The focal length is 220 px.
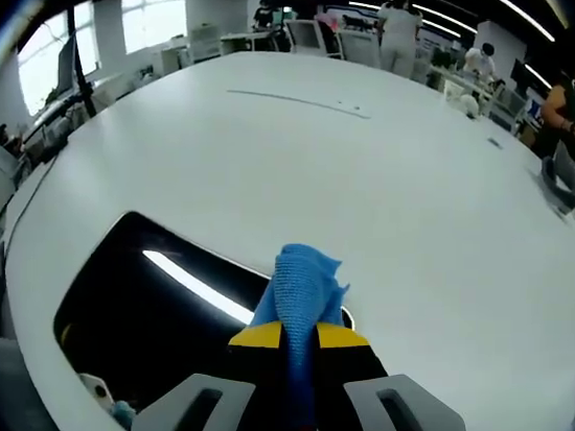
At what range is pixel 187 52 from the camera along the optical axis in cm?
230.8

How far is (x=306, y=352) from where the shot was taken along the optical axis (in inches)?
3.38

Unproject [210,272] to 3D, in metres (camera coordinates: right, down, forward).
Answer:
(-0.054, 0.040, 0.144)

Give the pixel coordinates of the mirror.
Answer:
(139, 294)

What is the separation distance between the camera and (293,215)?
185 mm

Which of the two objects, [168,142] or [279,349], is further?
[168,142]

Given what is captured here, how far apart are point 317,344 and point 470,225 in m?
0.22

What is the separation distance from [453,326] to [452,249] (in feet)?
0.25

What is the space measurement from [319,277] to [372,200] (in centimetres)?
11.8

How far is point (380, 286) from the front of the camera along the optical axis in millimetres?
145

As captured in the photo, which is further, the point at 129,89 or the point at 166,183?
the point at 129,89

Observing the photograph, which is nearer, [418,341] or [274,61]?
[418,341]

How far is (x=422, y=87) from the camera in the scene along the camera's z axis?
0.64 meters

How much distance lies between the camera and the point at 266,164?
0.757 feet

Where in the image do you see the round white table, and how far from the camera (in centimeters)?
[378, 178], 22.3 centimeters

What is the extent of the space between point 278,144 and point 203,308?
20.0cm

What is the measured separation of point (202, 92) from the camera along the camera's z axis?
0.41m

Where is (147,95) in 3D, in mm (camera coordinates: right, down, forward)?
(-391, -344, 462)

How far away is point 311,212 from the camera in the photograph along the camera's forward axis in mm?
189

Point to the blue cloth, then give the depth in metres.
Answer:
[301,294], 0.103 metres
